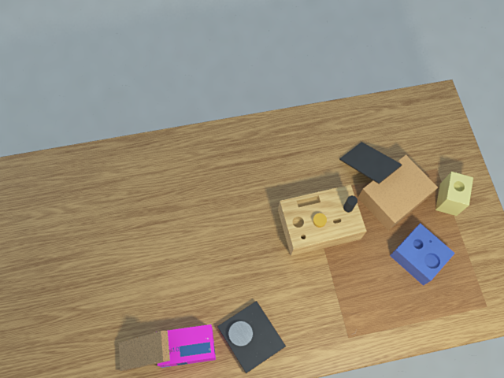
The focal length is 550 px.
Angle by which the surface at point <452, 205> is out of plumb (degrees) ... 1 degree
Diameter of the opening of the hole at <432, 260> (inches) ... 1.2 inches
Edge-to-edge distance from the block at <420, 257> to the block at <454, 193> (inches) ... 2.7 inches
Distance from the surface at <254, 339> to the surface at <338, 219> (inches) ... 11.2 inches
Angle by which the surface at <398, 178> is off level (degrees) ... 0 degrees
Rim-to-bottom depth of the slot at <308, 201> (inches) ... 0.5 inches
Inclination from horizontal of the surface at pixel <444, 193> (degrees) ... 89 degrees
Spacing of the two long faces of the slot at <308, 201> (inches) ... 0.6 inches
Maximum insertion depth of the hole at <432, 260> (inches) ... 0.4 inches
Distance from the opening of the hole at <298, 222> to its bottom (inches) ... 0.7 inches
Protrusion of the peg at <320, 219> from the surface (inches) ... 0.4 inches
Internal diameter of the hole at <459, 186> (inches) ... 0.9 inches
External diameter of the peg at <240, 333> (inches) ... 1.8 inches
